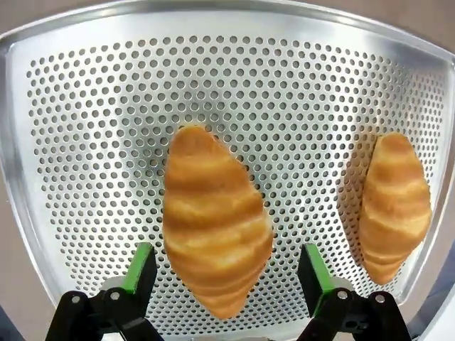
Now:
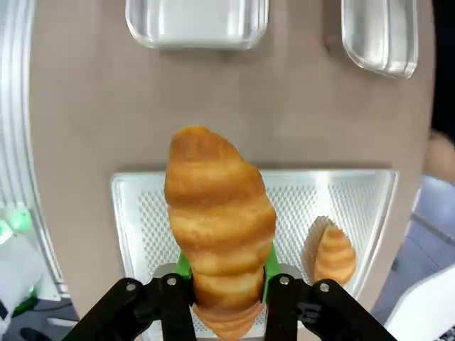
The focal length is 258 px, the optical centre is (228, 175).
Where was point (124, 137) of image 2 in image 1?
out of view
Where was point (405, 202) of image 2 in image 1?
out of view
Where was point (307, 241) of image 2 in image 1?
[345, 168]
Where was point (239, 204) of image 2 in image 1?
moved
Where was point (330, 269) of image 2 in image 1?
[392, 217]
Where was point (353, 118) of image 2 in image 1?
out of view
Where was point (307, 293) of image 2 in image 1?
on the gripper
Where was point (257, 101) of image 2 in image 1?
out of view
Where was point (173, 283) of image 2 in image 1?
on the gripper
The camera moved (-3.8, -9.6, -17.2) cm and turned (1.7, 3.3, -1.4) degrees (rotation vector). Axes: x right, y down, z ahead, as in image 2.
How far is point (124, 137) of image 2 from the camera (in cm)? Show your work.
In image 1: out of view, so can't triangulate
Estimated depth ≈ 26.9 cm
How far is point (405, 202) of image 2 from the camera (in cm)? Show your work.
In image 1: out of view, so can't triangulate
Estimated depth ≈ 38.2 cm
